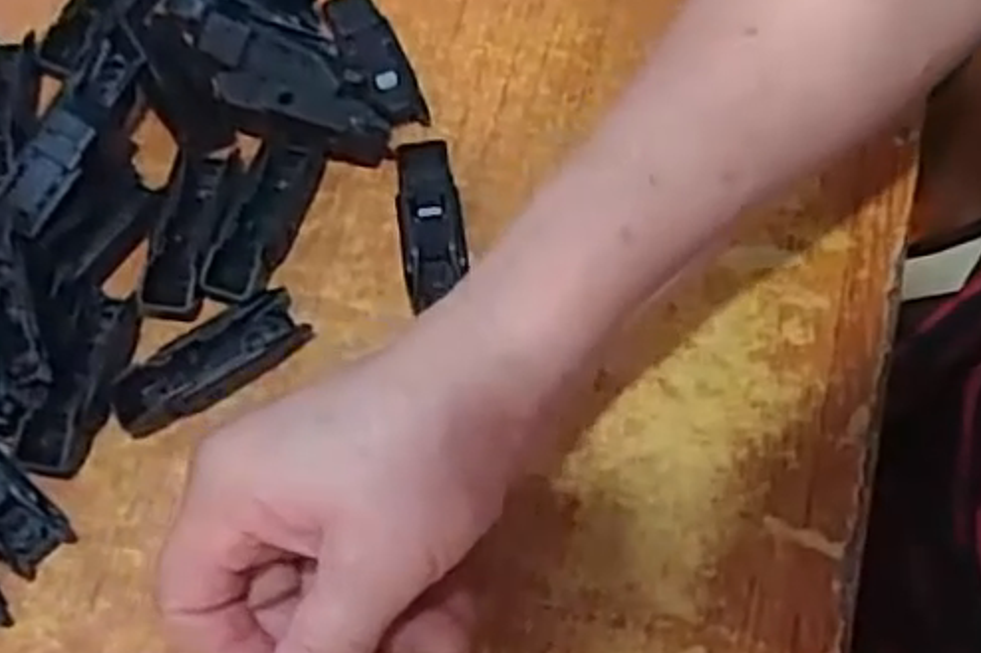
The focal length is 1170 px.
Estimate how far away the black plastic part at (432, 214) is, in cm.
42.0
